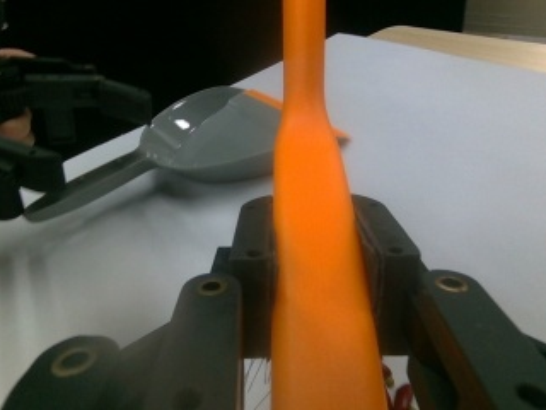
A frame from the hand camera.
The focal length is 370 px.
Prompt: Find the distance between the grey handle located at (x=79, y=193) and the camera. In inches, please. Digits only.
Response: 12.0

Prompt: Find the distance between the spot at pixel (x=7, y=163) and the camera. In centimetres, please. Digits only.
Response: 17.9

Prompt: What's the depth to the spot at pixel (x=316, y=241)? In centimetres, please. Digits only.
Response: 8.2

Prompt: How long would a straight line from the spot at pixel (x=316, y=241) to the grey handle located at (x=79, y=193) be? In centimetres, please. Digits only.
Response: 28.0

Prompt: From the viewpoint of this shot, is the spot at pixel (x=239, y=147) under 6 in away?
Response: no

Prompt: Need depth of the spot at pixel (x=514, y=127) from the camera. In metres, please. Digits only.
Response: 0.272

